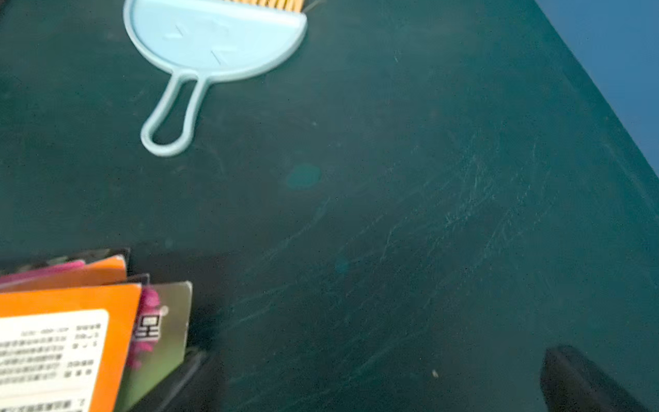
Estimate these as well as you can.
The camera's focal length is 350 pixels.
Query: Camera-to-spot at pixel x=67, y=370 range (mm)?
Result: 146
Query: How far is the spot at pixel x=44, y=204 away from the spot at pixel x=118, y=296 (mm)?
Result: 79
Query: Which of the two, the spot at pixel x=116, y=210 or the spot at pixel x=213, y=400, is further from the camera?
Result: spot at pixel x=116, y=210
